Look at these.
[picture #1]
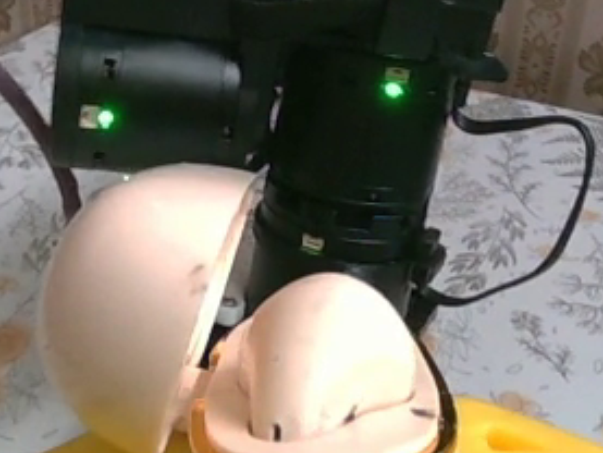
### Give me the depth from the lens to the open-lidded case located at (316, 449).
6.3 centimeters

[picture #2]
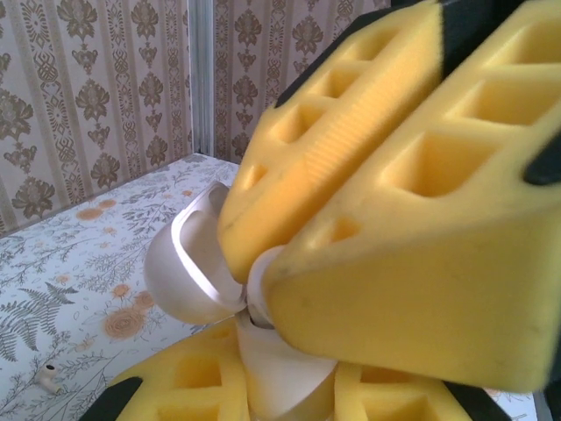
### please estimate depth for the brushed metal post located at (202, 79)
82.2 centimeters

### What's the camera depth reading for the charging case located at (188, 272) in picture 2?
5.5 centimeters

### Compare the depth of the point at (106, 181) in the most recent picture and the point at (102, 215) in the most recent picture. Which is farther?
The point at (106, 181) in the most recent picture

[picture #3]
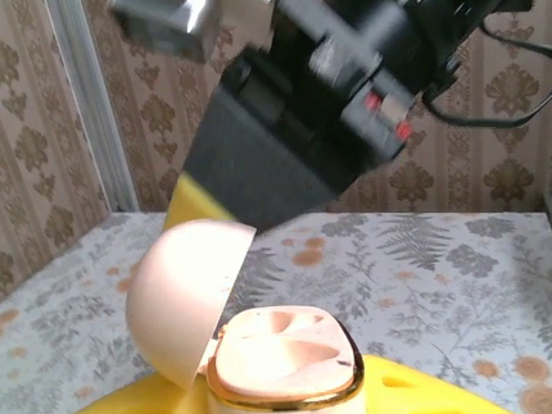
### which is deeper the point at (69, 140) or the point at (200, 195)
The point at (69, 140)

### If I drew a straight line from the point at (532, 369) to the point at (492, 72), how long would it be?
41.3 centimeters

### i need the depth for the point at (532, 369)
43.7 centimeters

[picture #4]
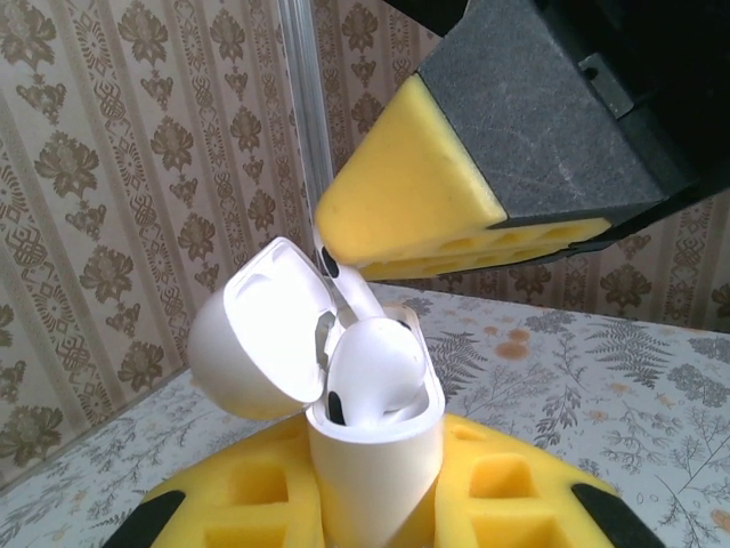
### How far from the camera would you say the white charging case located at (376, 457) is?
5.8 centimeters

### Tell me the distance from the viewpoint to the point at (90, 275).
53.5 centimeters

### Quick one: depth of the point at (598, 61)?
9.3 centimeters

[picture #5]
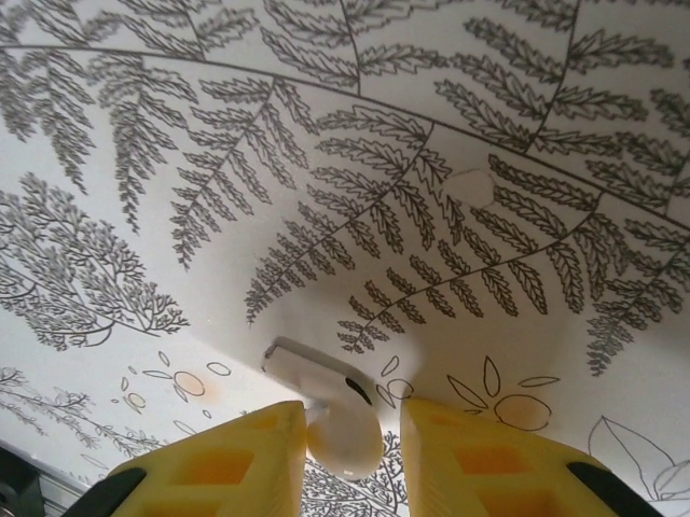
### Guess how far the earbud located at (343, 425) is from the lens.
9.3 centimeters

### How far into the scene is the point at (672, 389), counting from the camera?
7.0 centimeters

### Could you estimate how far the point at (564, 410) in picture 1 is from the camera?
41.9 centimeters

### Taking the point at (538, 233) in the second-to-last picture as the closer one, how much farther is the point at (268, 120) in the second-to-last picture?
66.2 centimeters

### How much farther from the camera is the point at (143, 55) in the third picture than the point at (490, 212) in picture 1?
26.2 centimeters

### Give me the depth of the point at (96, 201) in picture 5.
8.6 centimeters

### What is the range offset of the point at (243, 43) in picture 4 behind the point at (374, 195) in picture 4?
59.9 centimeters

